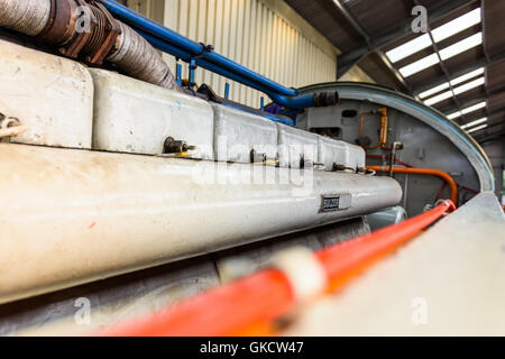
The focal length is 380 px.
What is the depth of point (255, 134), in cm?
116.5
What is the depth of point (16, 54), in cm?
63.3
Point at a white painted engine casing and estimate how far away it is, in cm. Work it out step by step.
Location: (147, 117)
Edges: (94, 104), (212, 132)
Apparent size = √((212 - 94)² + (132 - 104)²) = 121 px
Physical size ≈ 26.9 cm
Distance = focal length · physical size / apparent size = 380 · 26.9 / 121 = 84.5 cm
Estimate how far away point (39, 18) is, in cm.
79.6
